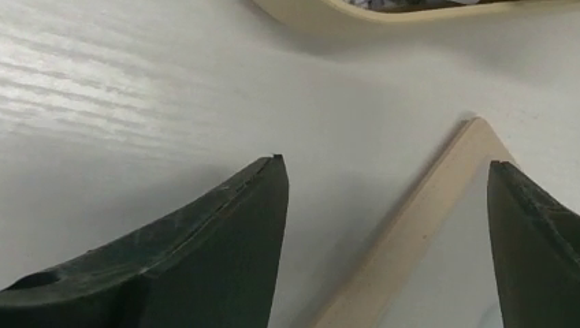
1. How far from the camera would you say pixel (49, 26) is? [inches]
6.7 inches.
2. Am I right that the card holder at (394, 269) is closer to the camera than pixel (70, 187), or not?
No.
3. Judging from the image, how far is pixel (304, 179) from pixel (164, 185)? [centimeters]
4.3 centimeters.
